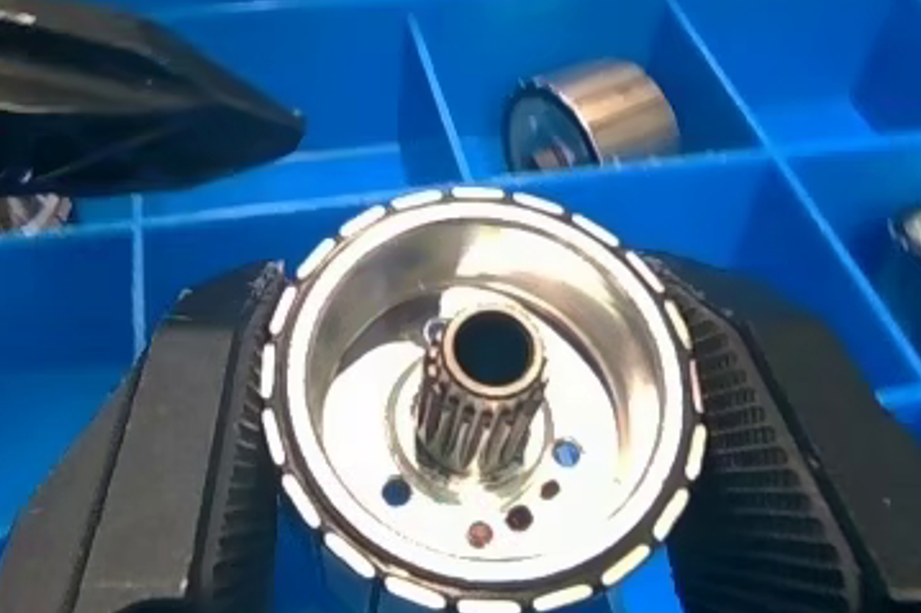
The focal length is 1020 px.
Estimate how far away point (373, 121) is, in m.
0.224
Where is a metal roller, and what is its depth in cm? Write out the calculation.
Pixel: (486, 434)
Edge pixels: (393, 201), (569, 603)
Apparent size = sqrt((569 - 393)^2 + (603 - 201)^2) = 439 px
Real size: about 3.6 cm
Depth = focal length * real size / apparent size = 1020 * 3.6 / 439 = 8.4 cm
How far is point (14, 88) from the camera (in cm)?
11.6
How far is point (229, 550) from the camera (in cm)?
6.5
